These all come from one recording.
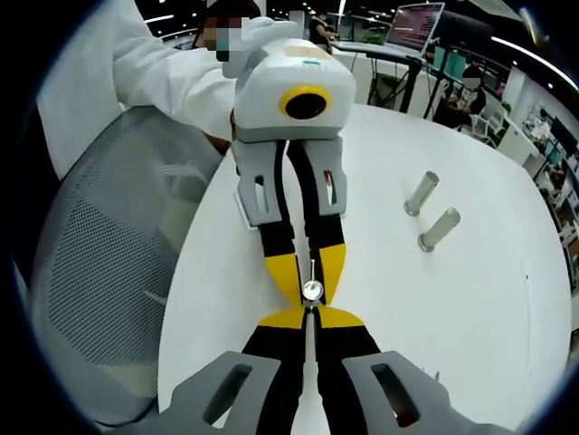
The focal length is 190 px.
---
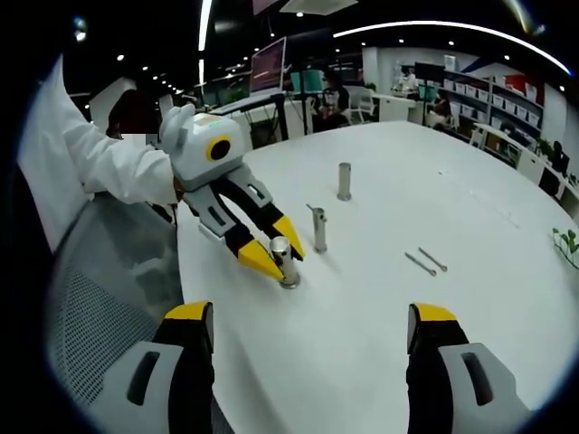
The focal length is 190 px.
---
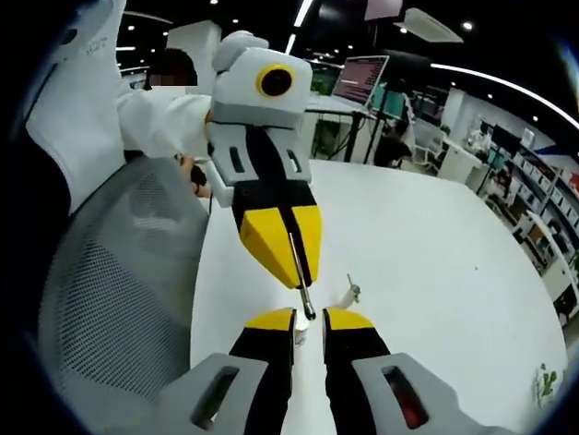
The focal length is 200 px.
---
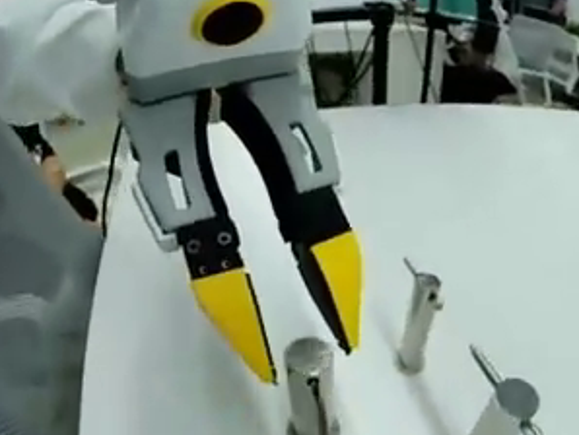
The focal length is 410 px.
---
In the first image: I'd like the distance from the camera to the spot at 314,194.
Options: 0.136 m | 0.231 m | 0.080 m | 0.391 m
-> 0.136 m
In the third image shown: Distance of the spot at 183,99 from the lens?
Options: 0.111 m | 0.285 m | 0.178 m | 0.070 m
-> 0.178 m
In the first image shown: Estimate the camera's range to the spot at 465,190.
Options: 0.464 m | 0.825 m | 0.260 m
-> 0.260 m
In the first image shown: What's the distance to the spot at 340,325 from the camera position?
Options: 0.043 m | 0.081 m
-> 0.081 m
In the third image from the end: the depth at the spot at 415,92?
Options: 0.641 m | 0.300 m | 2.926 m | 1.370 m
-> 2.926 m
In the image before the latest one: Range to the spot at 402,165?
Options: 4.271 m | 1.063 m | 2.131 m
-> 2.131 m
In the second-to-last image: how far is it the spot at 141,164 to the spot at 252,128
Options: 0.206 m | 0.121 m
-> 0.206 m
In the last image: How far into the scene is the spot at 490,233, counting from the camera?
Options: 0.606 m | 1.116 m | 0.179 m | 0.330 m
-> 0.330 m
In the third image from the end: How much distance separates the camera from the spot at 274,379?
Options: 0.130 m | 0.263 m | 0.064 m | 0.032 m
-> 0.130 m
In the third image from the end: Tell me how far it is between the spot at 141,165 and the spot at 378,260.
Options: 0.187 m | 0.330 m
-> 0.330 m
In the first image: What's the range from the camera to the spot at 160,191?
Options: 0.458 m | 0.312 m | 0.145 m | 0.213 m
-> 0.213 m
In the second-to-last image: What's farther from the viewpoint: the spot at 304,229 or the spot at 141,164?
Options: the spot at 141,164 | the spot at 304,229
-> the spot at 141,164
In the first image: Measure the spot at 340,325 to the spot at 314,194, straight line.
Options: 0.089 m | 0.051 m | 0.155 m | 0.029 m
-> 0.089 m
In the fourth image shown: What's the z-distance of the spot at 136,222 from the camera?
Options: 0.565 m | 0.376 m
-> 0.376 m
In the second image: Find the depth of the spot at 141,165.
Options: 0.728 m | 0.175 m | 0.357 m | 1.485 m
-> 0.175 m
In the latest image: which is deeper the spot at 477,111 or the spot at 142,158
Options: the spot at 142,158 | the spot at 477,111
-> the spot at 477,111
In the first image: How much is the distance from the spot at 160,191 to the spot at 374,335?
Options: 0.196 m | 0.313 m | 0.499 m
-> 0.313 m
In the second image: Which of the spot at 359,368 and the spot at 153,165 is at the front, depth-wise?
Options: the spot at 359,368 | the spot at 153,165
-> the spot at 359,368
